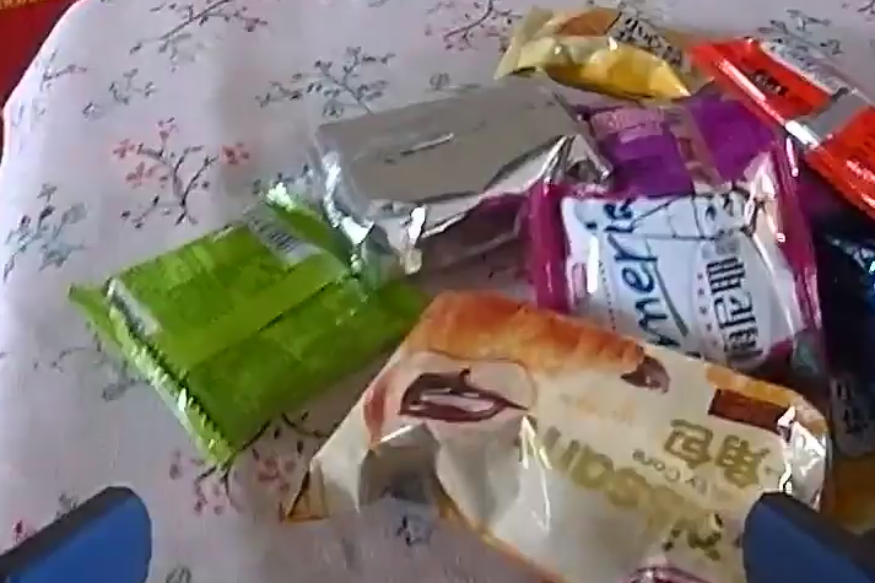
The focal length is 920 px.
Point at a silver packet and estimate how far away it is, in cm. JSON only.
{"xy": [428, 185], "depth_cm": 26.6}
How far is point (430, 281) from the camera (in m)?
0.278
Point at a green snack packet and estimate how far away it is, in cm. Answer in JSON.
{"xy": [258, 313], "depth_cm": 25.3}
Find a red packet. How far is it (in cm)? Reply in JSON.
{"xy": [871, 158], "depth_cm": 24.0}
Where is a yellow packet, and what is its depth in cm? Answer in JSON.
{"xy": [612, 463], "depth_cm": 17.9}
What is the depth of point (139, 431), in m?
0.245
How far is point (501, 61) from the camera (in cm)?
35.8
